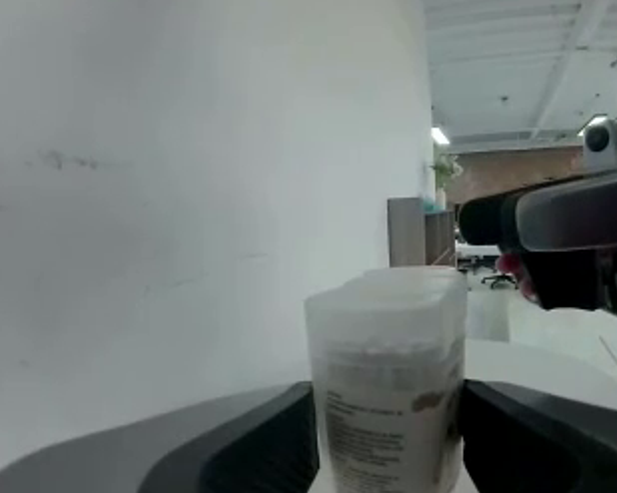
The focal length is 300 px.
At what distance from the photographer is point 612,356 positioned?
158.5 cm

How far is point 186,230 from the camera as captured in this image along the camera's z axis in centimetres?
41.6

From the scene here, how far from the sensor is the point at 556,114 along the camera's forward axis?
11.007 ft

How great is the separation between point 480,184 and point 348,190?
4.457 metres

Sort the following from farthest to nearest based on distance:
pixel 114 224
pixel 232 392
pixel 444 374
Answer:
pixel 232 392
pixel 114 224
pixel 444 374

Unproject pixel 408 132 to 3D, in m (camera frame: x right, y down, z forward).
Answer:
(0.444, -0.534, 1.288)

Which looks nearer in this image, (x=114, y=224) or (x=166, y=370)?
(x=114, y=224)

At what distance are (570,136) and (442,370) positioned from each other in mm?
5641

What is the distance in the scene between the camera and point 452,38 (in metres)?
2.165

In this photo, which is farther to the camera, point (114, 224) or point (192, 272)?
point (192, 272)

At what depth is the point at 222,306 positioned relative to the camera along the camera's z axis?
0.465 metres

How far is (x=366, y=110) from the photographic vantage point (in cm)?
89.5

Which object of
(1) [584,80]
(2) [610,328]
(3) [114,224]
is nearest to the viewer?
(3) [114,224]

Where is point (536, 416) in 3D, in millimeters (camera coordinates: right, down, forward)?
(50, 41, 52)

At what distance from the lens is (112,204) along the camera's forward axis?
332 millimetres

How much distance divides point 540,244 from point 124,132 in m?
0.412

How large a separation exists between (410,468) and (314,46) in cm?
78.1

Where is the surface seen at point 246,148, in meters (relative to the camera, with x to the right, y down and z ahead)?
(-0.106, -0.161, 0.501)

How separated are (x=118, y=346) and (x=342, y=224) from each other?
0.565m

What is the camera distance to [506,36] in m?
1.947

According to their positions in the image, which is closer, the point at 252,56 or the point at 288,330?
the point at 252,56

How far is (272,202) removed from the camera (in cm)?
55.8

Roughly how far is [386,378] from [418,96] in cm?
174.5
